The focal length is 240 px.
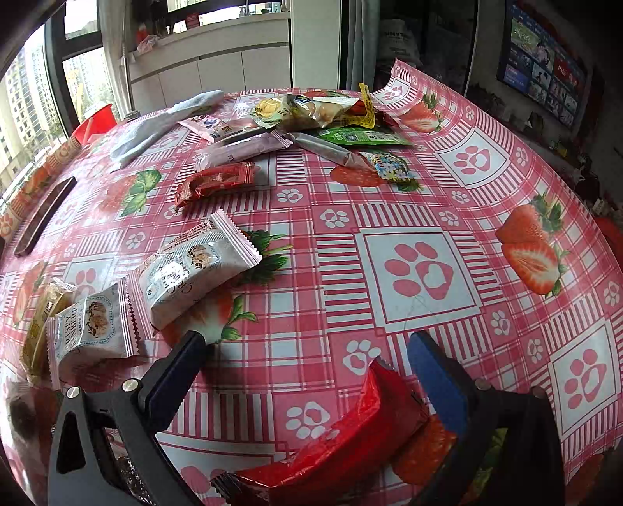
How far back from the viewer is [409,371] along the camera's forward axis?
0.101m

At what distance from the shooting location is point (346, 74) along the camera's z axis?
3.280ft

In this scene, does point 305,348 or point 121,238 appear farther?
point 121,238

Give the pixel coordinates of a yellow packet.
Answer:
[39, 323]

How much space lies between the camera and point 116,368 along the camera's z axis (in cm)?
9.6

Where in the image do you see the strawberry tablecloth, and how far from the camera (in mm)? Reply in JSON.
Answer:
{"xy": [350, 256], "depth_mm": 141}

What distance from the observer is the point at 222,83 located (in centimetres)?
107.9

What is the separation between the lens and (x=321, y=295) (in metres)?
0.126

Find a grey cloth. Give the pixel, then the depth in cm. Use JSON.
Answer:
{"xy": [163, 124], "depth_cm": 27.3}

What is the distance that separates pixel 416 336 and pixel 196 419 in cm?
11.1

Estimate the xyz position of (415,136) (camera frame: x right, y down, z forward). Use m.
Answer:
(0.140, -0.166, 0.251)

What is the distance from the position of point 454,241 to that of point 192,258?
0.564 ft

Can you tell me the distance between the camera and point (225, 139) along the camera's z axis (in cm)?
21.2

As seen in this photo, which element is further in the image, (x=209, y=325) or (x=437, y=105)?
(x=437, y=105)

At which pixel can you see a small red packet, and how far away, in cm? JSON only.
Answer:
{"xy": [214, 182], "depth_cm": 16.1}

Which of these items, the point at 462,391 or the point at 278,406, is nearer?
the point at 462,391

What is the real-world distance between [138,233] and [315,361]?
16.3 cm

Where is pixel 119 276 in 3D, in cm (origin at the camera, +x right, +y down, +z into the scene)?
(-13.3, 0.8, 13.3)

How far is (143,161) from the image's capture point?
0.231 meters

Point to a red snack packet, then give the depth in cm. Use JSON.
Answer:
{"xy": [350, 440], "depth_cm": 7.0}

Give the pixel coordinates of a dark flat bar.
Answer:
(44, 214)

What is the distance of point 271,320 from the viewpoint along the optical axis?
0.387 ft

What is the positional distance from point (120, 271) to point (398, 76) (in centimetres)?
50.0
